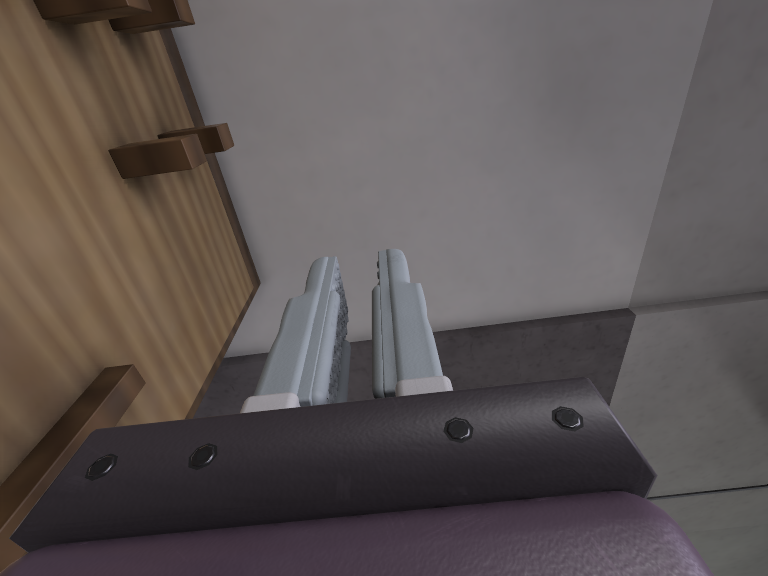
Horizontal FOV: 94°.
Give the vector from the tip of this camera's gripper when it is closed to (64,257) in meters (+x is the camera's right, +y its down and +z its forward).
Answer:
(-0.206, -0.018, 0.089)

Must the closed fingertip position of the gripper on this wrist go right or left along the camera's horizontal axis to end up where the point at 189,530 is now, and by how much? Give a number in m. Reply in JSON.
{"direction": "left", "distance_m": 0.019}

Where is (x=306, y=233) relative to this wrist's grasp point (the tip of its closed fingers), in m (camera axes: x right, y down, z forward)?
(-0.119, -0.088, 0.442)

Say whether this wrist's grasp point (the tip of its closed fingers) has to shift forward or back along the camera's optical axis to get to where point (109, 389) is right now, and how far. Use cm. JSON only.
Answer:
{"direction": "forward", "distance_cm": 8.8}

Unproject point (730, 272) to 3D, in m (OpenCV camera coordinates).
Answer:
(0.646, -0.029, 0.668)

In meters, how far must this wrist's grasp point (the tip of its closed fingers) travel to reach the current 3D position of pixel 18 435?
0.217

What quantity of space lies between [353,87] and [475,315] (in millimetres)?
445

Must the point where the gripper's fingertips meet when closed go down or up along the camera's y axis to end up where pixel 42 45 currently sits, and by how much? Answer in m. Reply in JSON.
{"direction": "up", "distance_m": 0.164}

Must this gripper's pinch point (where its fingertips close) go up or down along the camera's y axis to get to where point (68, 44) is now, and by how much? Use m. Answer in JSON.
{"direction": "up", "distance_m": 0.179}

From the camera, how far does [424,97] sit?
49.9 cm

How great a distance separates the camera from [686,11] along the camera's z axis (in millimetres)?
460

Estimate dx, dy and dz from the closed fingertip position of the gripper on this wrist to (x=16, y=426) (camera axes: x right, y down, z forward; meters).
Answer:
(-0.195, 0.080, 0.046)

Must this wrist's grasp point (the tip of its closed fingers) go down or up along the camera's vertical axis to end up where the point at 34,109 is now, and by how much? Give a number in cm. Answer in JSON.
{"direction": "up", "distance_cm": 11.4}

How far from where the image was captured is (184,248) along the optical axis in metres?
0.385

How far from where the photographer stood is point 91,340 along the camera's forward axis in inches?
10.03

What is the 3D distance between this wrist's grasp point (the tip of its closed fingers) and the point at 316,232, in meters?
0.463

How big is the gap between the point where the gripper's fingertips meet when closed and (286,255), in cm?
49.1

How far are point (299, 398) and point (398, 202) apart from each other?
0.520 m

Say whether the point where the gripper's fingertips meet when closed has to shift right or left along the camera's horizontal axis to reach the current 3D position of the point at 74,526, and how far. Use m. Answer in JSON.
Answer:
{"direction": "left", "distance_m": 0.037}

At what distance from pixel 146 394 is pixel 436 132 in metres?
0.475
